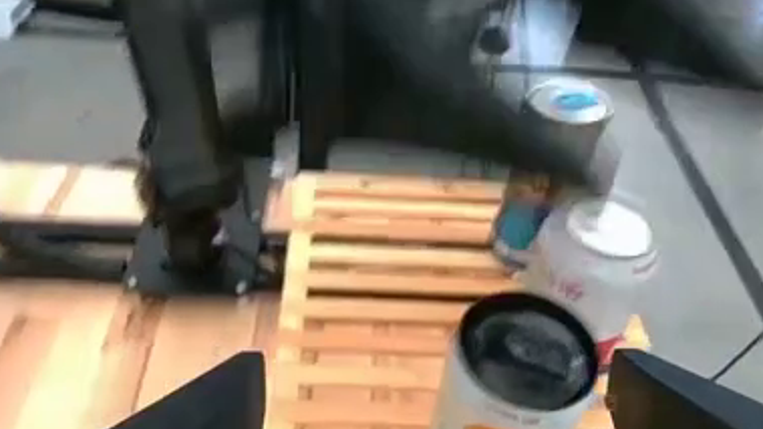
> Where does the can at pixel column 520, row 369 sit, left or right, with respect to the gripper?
right
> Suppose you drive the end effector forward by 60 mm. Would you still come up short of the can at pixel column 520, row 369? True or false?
True.
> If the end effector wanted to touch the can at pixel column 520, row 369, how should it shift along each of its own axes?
Right 40 mm, down 68 mm, forward 118 mm.
